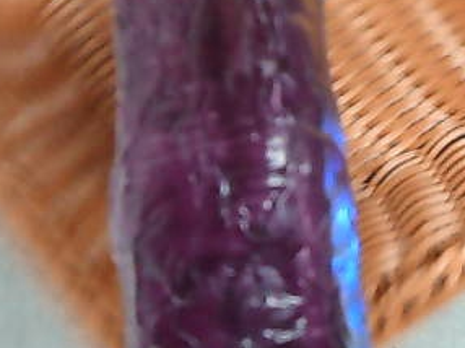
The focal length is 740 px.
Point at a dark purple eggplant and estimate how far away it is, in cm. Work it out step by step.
Pixel: (236, 256)
Edge pixels: (116, 252), (356, 225)
Apparent span = sqrt((356 - 116)**2 + (252 - 225)**2) = 242 px
True span ~ 3.3 cm
Distance = focal length * true span / apparent span = 740 * 3.3 / 242 = 10.1 cm
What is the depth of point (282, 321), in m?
0.095
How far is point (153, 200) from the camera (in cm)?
9.7
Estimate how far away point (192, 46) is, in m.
0.096
